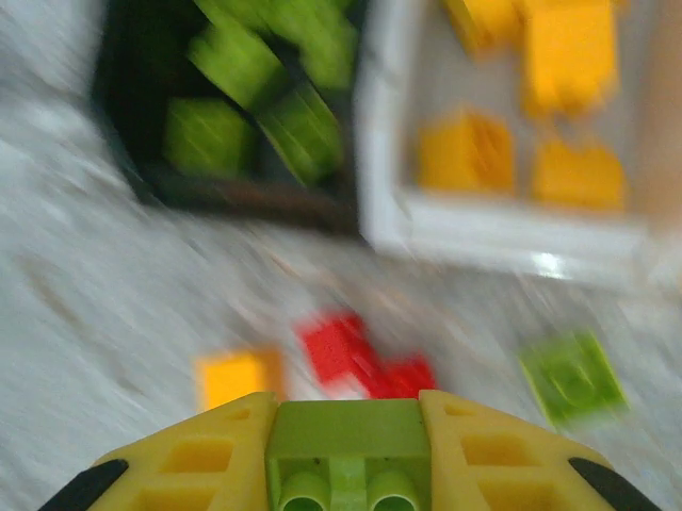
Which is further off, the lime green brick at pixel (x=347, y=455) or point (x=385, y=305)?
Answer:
point (x=385, y=305)
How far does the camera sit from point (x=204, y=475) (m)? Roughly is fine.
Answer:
0.06 metres
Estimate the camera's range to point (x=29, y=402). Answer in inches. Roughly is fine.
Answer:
10 inches
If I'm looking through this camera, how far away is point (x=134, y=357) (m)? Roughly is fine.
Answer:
0.24 metres
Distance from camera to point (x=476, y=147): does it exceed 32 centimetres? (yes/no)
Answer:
no
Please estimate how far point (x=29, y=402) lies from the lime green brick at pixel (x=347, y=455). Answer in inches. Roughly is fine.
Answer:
11 inches
